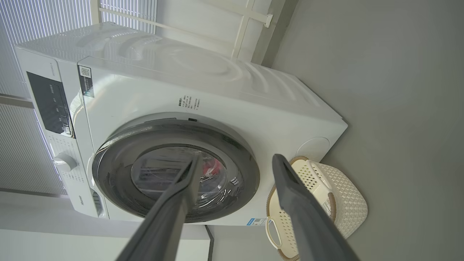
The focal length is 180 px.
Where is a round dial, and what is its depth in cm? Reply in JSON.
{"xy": [65, 161], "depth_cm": 48.3}
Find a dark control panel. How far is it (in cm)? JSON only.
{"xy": [49, 103], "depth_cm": 39.8}
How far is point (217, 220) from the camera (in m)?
0.728
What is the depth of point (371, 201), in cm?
42.3
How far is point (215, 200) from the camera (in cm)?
64.9
